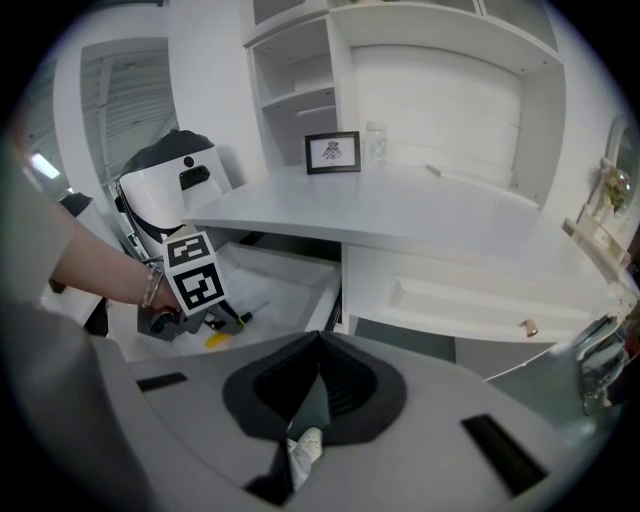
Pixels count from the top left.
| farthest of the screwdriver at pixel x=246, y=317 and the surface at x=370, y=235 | screwdriver at pixel x=246, y=317 |
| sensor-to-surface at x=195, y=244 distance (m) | 0.167 |
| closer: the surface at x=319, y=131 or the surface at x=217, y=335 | surface at x=217, y=335 |
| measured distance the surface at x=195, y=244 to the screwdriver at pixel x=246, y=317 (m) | 0.180 |
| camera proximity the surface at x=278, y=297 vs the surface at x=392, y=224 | surface at x=392, y=224 |
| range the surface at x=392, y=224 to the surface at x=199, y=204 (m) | 0.819 |
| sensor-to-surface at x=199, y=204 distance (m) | 0.579 |
